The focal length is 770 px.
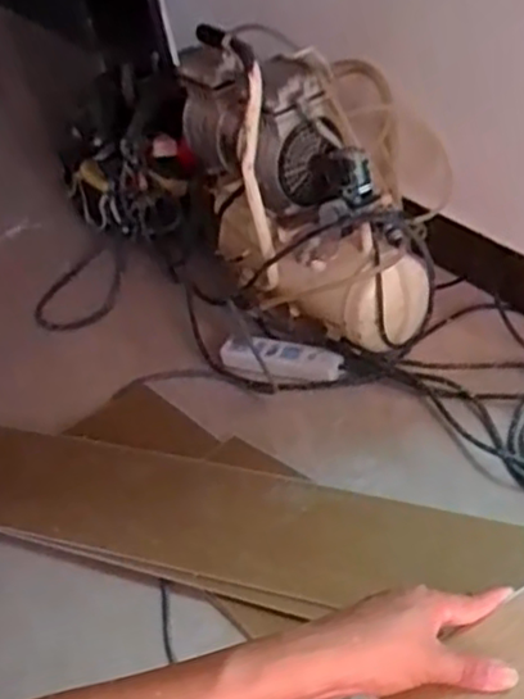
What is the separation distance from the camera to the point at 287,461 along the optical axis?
1.12 metres

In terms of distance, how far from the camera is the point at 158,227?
1543 mm

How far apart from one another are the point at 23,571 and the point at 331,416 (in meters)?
0.48

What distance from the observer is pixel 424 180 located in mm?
1292

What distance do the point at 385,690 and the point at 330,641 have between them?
0.05 metres

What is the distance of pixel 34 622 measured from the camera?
3.149 ft

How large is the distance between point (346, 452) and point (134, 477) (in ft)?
0.99

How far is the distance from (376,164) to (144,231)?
1.539 feet

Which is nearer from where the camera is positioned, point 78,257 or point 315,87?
point 315,87

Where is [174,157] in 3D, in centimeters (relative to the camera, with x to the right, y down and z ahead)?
(-14.7, -33.5, 155.5)

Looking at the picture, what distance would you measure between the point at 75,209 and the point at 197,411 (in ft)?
2.15

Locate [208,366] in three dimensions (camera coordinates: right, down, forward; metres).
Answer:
(-0.079, 0.034, 1.272)

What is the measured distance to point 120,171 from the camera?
1501 millimetres

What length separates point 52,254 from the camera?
5.375 ft

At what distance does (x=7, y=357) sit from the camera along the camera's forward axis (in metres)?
1.39

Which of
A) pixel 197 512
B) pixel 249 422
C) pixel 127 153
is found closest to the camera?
pixel 197 512

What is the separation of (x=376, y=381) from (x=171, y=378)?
0.33m

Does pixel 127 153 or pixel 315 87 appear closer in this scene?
pixel 315 87

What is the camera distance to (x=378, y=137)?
1.29 metres

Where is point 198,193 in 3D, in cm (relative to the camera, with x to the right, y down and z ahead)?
(-9.9, -25.8, 146.1)

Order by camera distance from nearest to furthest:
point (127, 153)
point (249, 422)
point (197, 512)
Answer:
point (197, 512)
point (249, 422)
point (127, 153)

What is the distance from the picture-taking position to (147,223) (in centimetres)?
153.5
